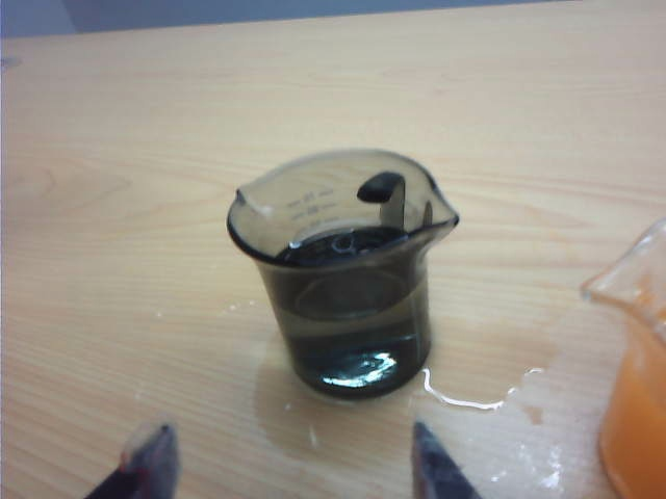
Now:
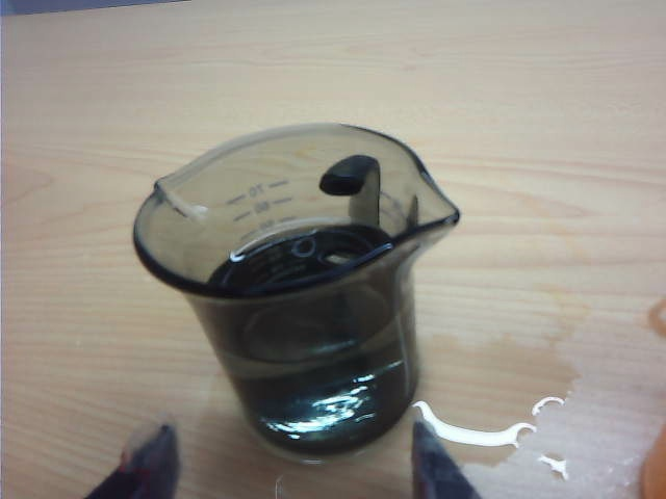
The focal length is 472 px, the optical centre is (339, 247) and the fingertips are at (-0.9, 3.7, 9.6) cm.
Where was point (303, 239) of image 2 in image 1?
[342, 236]
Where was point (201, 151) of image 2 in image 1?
[254, 162]
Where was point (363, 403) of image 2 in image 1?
[383, 363]
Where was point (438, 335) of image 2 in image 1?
[447, 317]
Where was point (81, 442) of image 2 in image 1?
[167, 385]
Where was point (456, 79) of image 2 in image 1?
[480, 103]
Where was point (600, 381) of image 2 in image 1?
[576, 356]
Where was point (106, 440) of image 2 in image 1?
[187, 384]
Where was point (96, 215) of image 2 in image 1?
[168, 214]
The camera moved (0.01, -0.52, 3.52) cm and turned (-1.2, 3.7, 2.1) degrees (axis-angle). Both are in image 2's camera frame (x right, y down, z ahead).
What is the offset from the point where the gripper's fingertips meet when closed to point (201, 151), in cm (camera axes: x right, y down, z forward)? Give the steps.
Match in image 1: (254, 162)
Lens distortion: small
With the camera's turn undone = (254, 162) rotated by (1.2, -3.7, -2.1) degrees = (218, 154)
Disparity in x = 218 - 201 = 17 px
Pixels from centre = 218 - 339 = -121 px
Depth = (focal length · move right - pixels from centre · move ahead) / disparity = (472 · 0.01 - (-121) · 3.52) / 17 = (4.72 - (-425.92)) / 17 = 430.64 / 17 = 25.3 cm
Right of the camera = (x - centre x) · depth / focal length = (201 - 339) · 25.3 / 472 = -7.4 cm
Down from the camera = (y - centre y) · depth / focal length = (151 - 247) · 25.3 / 472 = -5.1 cm
Offset = (right, down, depth) - fingertips = (-7.4, -5.1, 25.3) - (-0.9, 3.7, 9.6) = (-6.5, -8.8, 15.7) cm
Would the fingertips close on that exact spot? no
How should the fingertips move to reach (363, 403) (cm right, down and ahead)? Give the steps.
Match in image 1: (383, 363)
Lens distortion: small
With the camera's turn undone = (383, 363) rotated by (1.2, -3.7, -2.1) degrees = (356, 351)
Disparity in y = 351 - 403 = -52 px
Pixels from centre = 351 - 247 = 104 px
Depth = (focal length · move down - pixels from centre · move ahead) / disparity = (472 · (-0.52) - 104 · 3.52) / (-52) = (-245.44 - 366.08) / (-52) = -611.52 / (-52) = 11.8 cm
Right of the camera = (x - centre x) · depth / focal length = (363 - 339) · 11.8 / 472 = 0.6 cm
Down from the camera = (y - centre y) · depth / focal length = (403 - 247) · 11.8 / 472 = 3.9 cm
Offset = (right, down, depth) - fingertips = (0.6, 3.9, 11.8) - (-0.9, 3.7, 9.6) = (1.5, 0.2, 2.2) cm
Would the fingertips close on that exact spot? no
